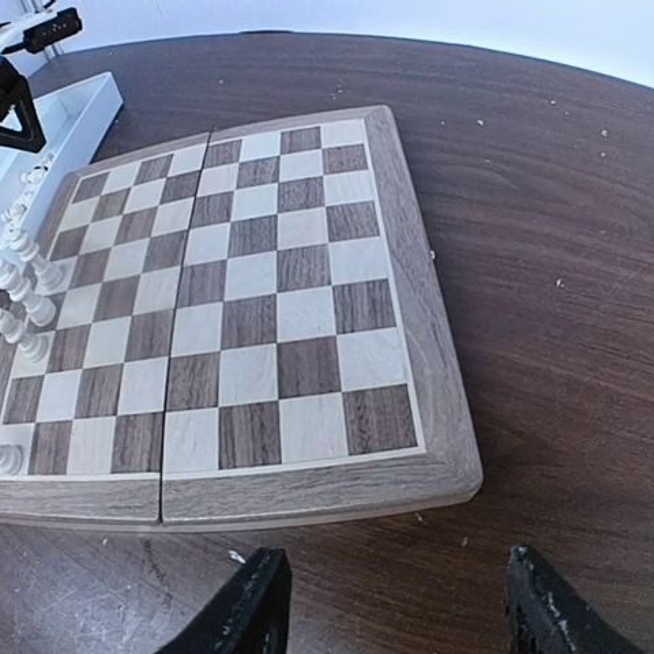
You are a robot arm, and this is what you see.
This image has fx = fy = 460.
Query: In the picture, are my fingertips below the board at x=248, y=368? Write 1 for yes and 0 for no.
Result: 1
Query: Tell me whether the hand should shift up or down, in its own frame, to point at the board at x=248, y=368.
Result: down
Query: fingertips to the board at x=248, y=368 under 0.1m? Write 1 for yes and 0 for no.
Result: 0
